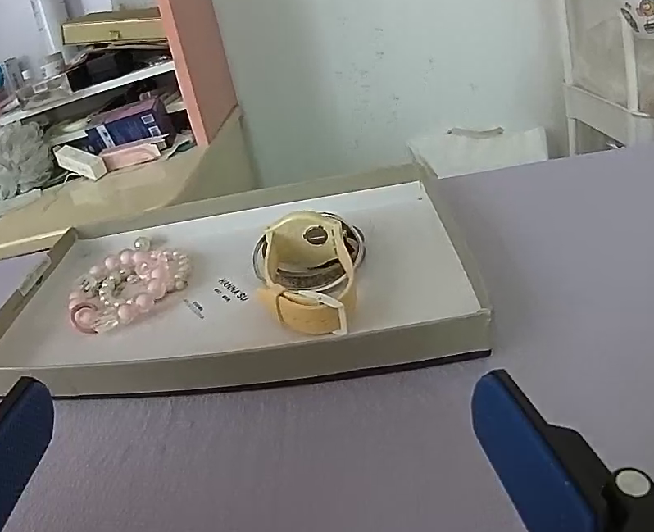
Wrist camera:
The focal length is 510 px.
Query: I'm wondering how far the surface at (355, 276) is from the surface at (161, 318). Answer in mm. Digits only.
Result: 122
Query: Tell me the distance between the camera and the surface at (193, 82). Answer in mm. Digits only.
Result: 621
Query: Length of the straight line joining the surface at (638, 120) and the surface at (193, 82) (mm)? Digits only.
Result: 612
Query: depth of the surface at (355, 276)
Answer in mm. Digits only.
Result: 304
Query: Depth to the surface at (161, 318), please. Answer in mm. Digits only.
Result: 302
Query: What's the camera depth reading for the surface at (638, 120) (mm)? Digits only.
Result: 579
